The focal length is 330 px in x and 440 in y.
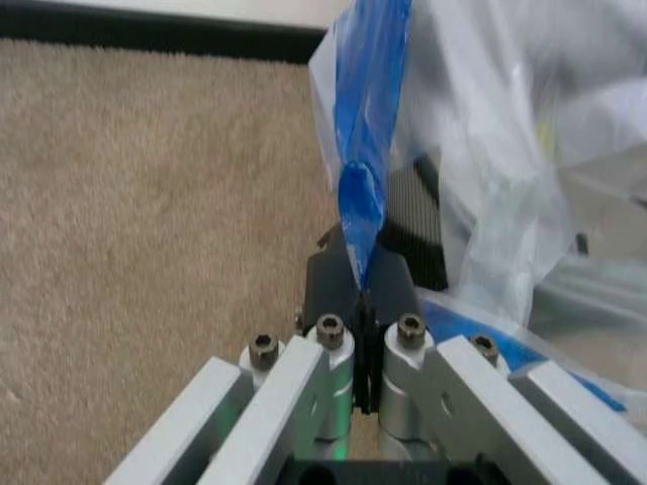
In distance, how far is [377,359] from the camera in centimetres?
9.7

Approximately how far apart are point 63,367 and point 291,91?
39.9 cm

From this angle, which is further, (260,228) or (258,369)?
(260,228)

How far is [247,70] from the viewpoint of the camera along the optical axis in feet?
1.681

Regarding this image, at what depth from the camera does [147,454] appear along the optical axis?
5.9cm

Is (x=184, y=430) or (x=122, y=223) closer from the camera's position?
(x=184, y=430)

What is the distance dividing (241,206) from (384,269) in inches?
13.93

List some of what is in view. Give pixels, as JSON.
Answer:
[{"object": "blue handle", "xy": [359, 196]}]

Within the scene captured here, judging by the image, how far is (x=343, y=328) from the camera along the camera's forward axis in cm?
9.2

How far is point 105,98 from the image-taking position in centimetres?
45.7

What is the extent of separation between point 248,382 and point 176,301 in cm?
34.6

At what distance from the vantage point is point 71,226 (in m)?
0.394

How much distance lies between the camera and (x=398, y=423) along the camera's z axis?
0.092 metres

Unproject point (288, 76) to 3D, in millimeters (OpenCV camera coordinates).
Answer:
(-54, -202, 523)

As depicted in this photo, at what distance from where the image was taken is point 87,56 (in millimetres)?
472

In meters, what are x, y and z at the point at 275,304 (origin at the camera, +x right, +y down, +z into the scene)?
(-0.058, 0.056, 0.406)

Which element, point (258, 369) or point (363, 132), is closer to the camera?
point (258, 369)

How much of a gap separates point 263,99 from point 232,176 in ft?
0.371
